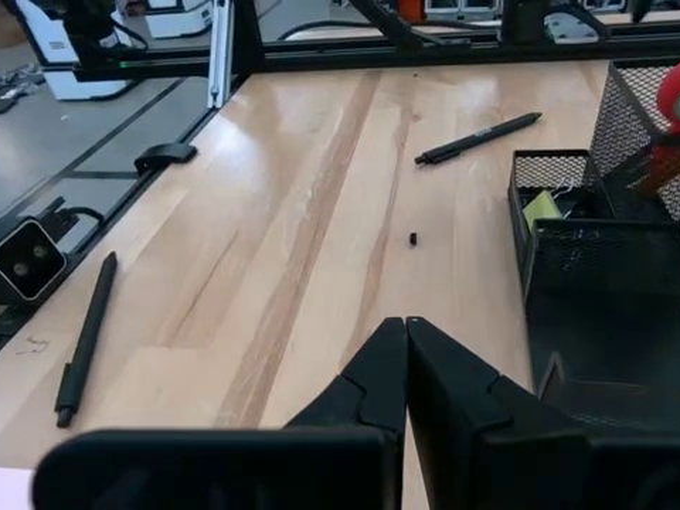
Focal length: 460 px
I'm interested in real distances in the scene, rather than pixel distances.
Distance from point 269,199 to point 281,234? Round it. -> 5 cm.
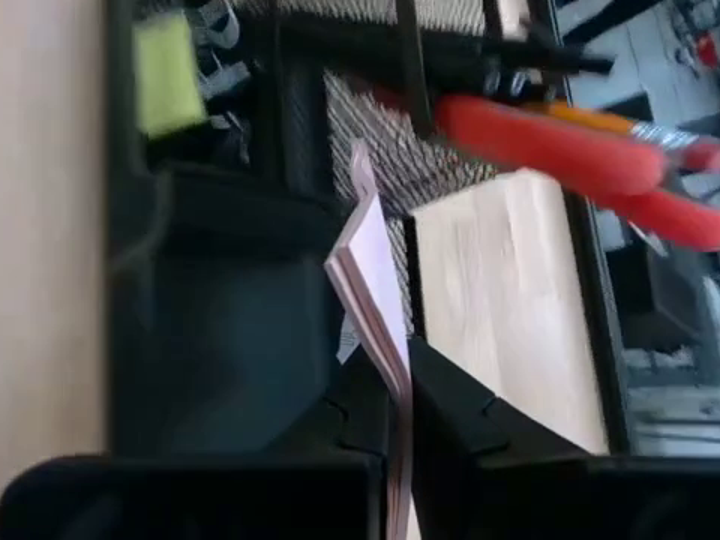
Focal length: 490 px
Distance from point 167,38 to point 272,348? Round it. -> 12 cm.
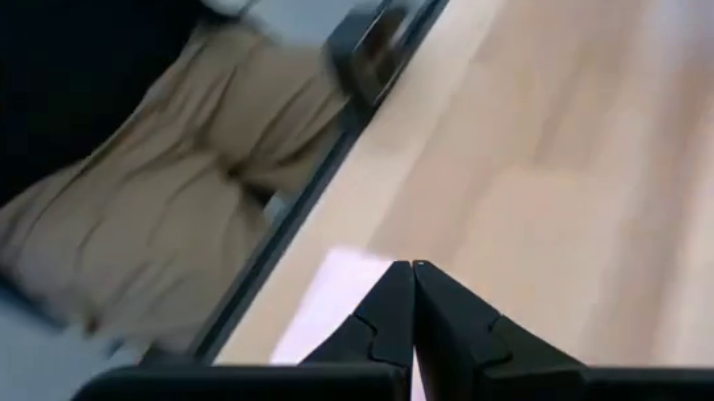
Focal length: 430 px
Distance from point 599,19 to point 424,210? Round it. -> 19 cm.
